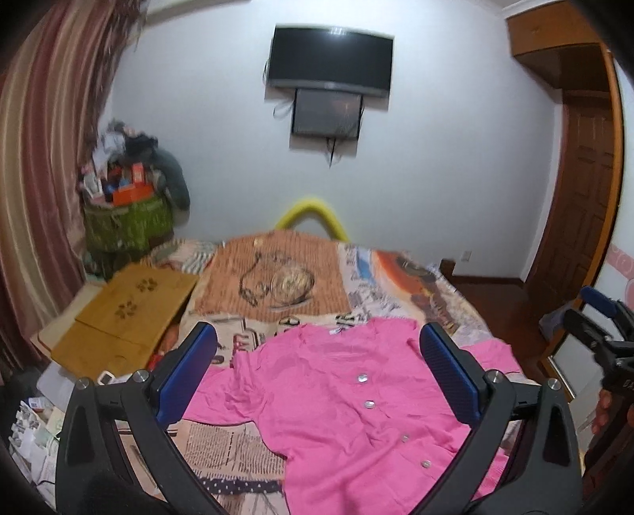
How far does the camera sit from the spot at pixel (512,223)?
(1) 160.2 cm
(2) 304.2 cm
(1)
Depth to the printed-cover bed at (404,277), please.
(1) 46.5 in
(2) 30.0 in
(2)
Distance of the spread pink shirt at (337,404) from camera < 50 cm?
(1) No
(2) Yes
(2)
